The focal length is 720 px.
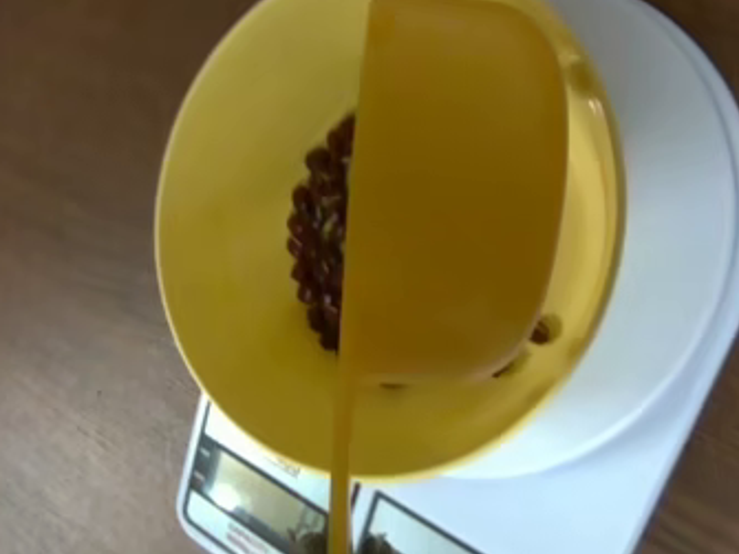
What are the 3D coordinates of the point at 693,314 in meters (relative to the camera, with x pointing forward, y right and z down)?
(0.172, 0.077, 0.009)

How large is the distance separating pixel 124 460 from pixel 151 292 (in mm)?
75

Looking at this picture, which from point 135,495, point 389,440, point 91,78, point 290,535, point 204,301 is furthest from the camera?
point 91,78

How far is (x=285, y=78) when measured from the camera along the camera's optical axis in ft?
0.643

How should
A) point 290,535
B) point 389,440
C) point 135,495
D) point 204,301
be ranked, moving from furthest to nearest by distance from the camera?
point 135,495, point 290,535, point 204,301, point 389,440

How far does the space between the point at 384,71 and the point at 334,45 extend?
10.3 cm

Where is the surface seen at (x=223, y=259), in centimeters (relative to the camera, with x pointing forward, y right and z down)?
(20.2, -4.1, -0.5)

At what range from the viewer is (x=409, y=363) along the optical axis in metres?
0.096

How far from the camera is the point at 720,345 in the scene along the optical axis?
0.595 ft

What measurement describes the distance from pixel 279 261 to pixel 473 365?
123 mm

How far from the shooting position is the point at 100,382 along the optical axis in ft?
1.043

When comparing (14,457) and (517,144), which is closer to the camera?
(517,144)

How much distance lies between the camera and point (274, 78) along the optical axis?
0.638 feet

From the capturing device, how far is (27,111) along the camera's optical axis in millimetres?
352

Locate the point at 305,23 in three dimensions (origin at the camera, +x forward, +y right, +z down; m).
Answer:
(0.182, -0.016, -0.063)

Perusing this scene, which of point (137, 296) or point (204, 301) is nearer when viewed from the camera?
point (204, 301)

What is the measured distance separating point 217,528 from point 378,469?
0.129 metres

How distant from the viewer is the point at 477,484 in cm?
20.8

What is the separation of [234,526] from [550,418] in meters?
0.133

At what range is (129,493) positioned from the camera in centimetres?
30.7

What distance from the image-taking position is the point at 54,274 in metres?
0.337

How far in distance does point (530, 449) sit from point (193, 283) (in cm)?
10.1

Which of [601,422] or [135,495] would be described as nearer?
[601,422]
